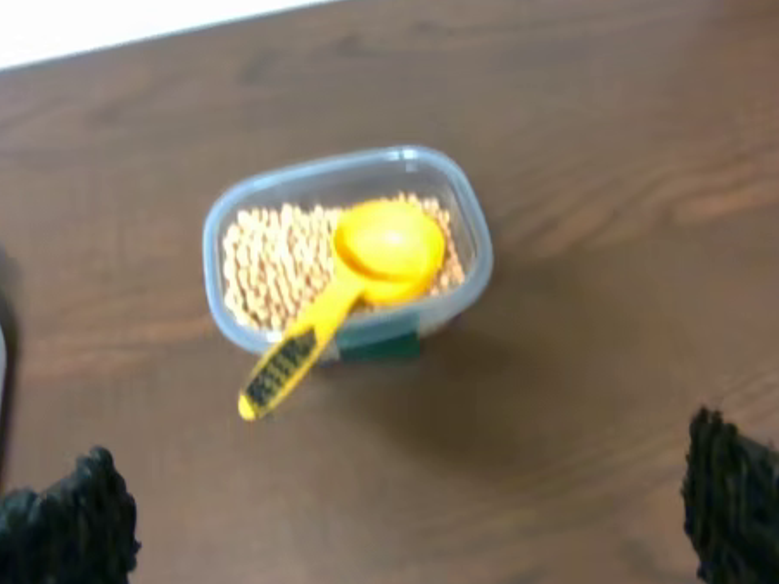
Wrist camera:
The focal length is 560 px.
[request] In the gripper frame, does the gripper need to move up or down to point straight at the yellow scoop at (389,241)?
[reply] down
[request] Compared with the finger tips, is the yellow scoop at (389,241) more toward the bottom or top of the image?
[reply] top
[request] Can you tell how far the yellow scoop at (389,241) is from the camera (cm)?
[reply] 32.4
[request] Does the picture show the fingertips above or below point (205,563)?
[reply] above
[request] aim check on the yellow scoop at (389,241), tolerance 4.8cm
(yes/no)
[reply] yes
